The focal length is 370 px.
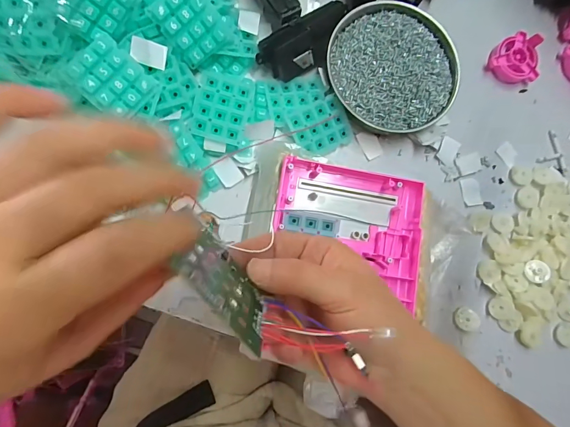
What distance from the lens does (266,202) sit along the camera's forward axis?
12.88 inches

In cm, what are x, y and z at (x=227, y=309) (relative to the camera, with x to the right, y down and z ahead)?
(-2.5, 4.1, 15.8)

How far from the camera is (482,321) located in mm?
373

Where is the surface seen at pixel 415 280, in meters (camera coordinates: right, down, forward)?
(0.115, 0.059, 0.326)

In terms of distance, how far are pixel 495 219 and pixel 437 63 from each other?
0.571 feet

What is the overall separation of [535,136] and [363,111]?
0.204 meters

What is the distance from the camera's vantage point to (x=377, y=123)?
0.379 metres

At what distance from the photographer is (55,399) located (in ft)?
1.941

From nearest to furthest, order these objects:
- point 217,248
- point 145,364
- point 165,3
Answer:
1. point 217,248
2. point 165,3
3. point 145,364

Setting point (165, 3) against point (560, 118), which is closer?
point (165, 3)

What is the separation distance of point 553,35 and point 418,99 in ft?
0.661

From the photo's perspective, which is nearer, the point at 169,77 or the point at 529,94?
the point at 169,77

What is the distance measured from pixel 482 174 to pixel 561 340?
191mm

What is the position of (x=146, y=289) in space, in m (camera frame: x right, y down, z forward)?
(-0.063, 0.035, 0.168)

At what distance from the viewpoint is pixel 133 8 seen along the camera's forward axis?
0.999 feet

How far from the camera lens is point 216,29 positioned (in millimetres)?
328

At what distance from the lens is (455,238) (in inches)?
14.63

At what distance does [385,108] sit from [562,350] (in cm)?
31.0

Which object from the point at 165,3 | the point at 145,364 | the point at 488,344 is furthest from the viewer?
the point at 145,364

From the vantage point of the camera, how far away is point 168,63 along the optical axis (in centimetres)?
32.6

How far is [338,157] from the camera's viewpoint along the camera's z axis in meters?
0.373

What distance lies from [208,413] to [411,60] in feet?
1.381

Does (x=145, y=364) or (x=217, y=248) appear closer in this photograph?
(x=217, y=248)
